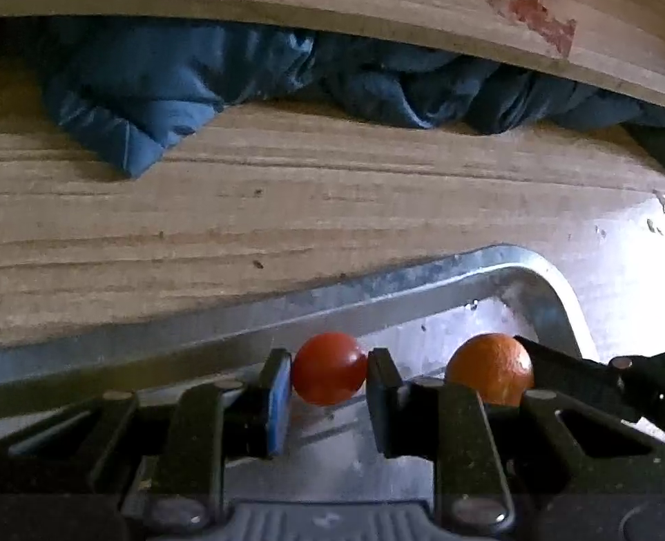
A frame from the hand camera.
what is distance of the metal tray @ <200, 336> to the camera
0.152 m
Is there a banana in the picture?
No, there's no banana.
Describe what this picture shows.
A black gripper holds a small round red object over a metal tray, with a round orange object nearby and dark blue puffy fabric on the wooden surface behind.
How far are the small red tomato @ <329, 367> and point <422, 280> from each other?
0.068 m
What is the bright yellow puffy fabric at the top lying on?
The fabric is dark blue, and it's lying on a wooden surface.
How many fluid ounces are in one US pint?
There are 16 US fluid ounces in one US pint.
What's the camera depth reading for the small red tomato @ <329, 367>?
0.133 m
